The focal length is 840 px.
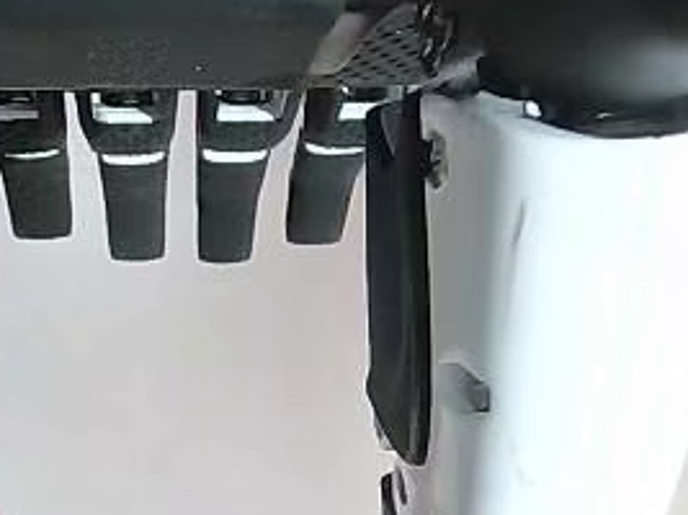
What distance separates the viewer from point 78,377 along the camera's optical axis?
89.5 centimetres

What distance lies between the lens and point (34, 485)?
88.0cm

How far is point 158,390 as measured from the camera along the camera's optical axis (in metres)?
1.00

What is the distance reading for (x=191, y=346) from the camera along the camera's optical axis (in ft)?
3.37

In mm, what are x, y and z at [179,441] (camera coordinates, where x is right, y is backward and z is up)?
(-214, -1052, -241)

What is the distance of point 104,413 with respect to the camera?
93.9 centimetres

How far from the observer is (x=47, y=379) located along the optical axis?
33.95 inches

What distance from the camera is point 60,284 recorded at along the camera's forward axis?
2.780ft

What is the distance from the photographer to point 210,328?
41.03 inches

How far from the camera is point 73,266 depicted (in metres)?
0.85
